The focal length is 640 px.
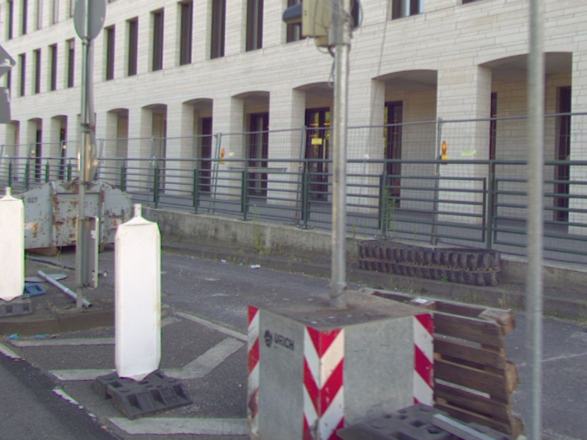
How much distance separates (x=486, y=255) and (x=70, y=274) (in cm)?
679

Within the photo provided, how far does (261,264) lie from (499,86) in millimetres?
9515

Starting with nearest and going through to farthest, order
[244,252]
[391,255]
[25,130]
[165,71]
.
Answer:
1. [391,255]
2. [244,252]
3. [165,71]
4. [25,130]

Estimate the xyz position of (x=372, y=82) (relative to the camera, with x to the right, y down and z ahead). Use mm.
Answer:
(2179, -3685, 17151)

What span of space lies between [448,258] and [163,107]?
22176mm

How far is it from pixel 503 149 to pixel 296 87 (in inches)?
260

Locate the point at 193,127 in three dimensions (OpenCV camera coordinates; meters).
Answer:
(-4.04, -3.67, 26.08)

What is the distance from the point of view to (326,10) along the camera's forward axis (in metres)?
3.60

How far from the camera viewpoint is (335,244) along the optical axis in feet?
34.7

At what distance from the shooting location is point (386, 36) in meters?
16.6

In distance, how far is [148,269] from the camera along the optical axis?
11.5 m

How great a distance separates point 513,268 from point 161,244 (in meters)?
9.26

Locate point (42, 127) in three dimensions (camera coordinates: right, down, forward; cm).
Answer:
(-1668, -609, 4360)

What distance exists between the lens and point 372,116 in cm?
1723

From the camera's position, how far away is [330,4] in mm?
3329

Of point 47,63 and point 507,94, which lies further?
point 47,63

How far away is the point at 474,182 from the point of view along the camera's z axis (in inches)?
570

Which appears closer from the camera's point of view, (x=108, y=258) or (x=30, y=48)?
(x=108, y=258)

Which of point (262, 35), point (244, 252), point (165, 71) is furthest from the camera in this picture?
point (165, 71)

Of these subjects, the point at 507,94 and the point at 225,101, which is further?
the point at 225,101

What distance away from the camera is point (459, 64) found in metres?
14.7

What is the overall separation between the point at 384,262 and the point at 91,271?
5.09 m

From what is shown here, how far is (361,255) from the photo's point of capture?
33.0 feet
